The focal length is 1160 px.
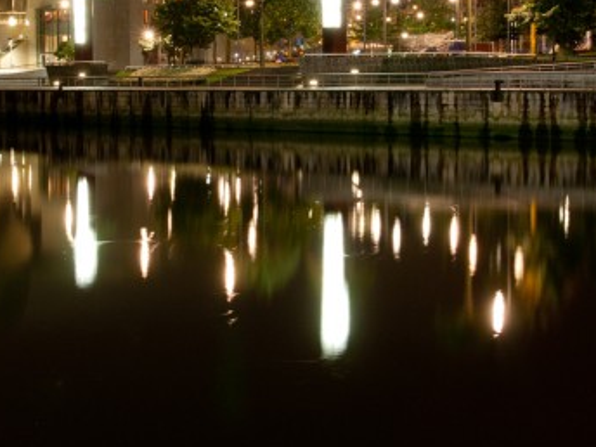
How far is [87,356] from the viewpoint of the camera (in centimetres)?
987

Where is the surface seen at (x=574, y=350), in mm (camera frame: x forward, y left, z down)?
(9849, -2320, 1061)

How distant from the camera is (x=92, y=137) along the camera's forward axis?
4200cm

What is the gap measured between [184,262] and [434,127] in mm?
20786

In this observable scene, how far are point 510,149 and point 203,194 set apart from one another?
12.5m

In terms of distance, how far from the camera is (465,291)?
12.6 meters

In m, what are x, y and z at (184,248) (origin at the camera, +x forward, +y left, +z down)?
(16.07, 1.58, 0.34)

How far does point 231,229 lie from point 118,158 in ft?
51.3

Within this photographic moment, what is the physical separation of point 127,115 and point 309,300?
32.3m

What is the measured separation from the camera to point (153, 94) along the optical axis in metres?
42.6

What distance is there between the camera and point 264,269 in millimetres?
14155

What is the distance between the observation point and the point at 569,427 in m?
7.71

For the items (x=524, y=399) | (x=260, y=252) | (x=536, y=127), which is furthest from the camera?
(x=536, y=127)

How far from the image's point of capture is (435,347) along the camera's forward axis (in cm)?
1002

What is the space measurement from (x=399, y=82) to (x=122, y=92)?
1133 cm

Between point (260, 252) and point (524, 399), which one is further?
point (260, 252)

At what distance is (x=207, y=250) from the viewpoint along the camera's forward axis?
1585cm

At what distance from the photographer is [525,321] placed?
11082 mm

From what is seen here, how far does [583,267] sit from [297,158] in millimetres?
17161

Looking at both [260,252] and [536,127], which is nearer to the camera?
[260,252]

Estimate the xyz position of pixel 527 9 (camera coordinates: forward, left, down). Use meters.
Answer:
(61.03, -12.19, -11.39)

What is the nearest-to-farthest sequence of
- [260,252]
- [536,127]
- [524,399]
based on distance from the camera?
[524,399] → [260,252] → [536,127]

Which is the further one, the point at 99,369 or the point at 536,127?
the point at 536,127
